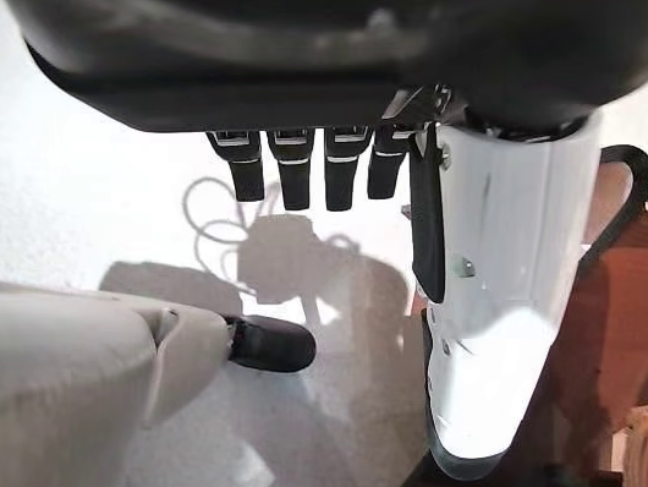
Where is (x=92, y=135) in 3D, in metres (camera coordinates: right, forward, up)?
(-0.297, 0.500, 0.139)

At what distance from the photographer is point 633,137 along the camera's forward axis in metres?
0.609

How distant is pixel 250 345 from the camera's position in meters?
0.444

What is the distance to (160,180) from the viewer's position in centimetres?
50.7

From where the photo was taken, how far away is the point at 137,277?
0.481 m

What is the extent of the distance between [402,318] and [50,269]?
0.446 metres

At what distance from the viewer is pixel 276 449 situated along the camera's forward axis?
0.486m

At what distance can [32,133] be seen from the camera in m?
0.485

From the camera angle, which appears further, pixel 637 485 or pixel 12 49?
pixel 12 49

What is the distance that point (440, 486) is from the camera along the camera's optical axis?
37.9 cm

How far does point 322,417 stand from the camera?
0.503 metres

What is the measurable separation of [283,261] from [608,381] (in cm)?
43.9

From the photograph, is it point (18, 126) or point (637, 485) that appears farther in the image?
point (18, 126)

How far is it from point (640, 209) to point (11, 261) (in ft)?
1.914

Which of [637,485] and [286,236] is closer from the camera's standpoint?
[637,485]

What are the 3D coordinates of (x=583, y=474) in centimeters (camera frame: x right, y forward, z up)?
(13.5, 21.1, -12.0)

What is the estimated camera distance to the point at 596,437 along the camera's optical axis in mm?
525

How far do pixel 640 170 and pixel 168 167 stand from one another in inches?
18.99

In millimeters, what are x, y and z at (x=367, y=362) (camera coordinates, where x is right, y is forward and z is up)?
(57, 528, -157)

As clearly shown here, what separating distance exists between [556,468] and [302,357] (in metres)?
0.295

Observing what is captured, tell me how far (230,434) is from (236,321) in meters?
0.137
